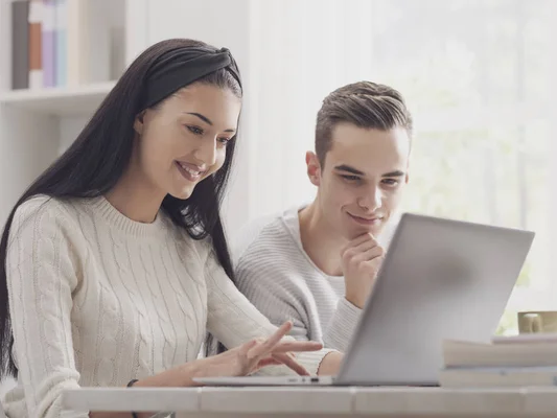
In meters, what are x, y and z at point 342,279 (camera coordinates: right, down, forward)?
(0.14, 0.16, 2.20)

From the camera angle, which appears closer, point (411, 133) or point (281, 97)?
point (411, 133)

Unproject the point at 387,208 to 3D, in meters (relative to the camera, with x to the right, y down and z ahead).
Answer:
(0.23, 0.00, 2.10)

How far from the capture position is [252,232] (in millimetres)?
2250

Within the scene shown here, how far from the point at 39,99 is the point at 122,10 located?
381mm

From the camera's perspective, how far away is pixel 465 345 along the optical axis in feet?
2.72

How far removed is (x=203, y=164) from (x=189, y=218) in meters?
0.24

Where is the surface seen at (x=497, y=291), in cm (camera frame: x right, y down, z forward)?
(25, 10, 114)

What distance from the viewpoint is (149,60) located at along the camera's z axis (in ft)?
5.98

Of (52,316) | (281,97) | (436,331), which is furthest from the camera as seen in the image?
(281,97)

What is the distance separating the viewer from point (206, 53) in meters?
1.85

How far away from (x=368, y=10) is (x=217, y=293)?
1.40 m

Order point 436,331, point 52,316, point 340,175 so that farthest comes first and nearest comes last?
point 340,175
point 52,316
point 436,331

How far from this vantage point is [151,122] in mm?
1814

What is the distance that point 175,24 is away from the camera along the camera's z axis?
2.88 meters

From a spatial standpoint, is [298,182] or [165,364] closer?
[165,364]

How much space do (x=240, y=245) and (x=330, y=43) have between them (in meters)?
0.94

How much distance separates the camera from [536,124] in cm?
298

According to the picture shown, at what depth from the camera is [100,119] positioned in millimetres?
1799

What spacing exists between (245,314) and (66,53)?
136 cm

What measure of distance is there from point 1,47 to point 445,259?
233 centimetres

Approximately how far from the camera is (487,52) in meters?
3.06
